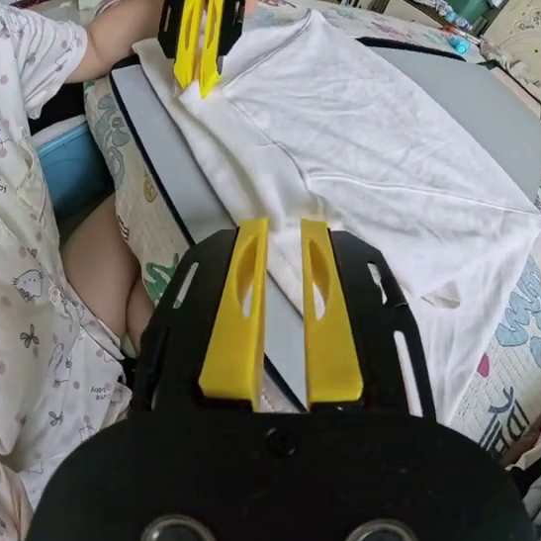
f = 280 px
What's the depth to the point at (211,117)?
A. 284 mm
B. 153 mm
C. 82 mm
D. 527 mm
A

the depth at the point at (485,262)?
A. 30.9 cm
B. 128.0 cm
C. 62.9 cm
A

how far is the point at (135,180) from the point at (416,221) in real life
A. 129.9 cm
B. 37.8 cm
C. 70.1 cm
B

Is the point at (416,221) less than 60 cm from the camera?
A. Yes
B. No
A

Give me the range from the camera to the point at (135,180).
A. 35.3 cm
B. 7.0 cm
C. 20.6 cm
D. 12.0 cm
A

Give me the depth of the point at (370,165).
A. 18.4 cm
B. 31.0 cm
B

